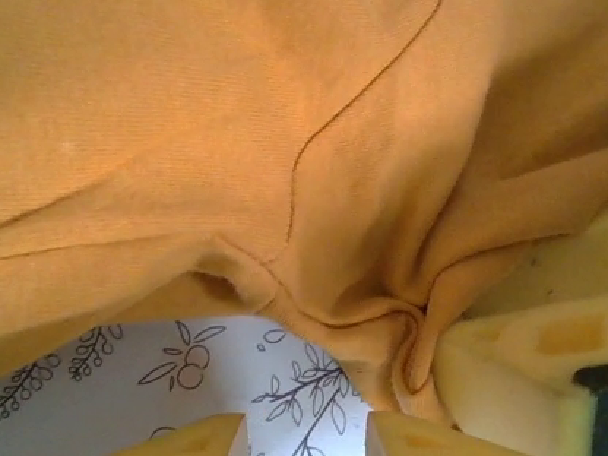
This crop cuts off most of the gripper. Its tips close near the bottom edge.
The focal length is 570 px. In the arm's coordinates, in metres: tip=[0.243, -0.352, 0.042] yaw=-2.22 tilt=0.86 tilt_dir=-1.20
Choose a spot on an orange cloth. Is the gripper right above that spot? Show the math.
Orange cloth: at (307, 103)
Spot straight below the gripper: (243, 427)
Gap right in the picture ≈ -0.001 m
Gap up in the picture ≈ 0.059 m
Picture right, in the arm's axes = (cos(yaw), sin(yaw)) = (cos(-2.22), sin(-2.22)) = (-0.605, -0.797)
Picture up, in the arm's axes = (-sin(yaw), cos(yaw)) = (0.797, -0.605)
Move = gap right · picture right + gap up · picture up = -0.001 · (-0.605, -0.797) + 0.059 · (0.797, -0.605) = (0.048, -0.035) m
New position = tip + move = (0.243, -0.352) + (0.048, -0.035) = (0.291, -0.387) m
Length of the move = √(0.048² + (-0.035)²) = 0.059 m
Lined up (within 0.02 m)? 0.059 ≥ 0.02, so no
